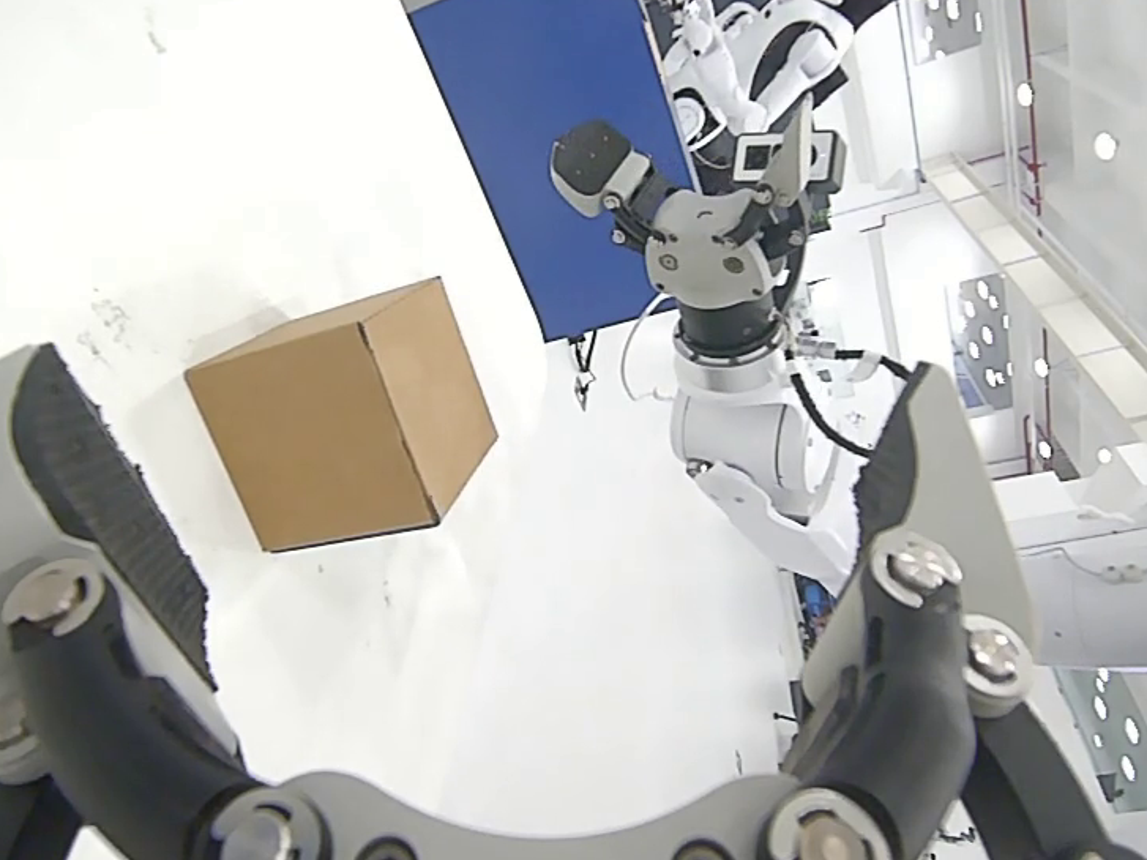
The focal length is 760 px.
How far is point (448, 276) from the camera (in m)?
0.544
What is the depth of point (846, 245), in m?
6.935
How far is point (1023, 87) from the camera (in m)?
6.613
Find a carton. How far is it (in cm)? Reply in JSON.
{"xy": [343, 431], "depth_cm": 28.3}
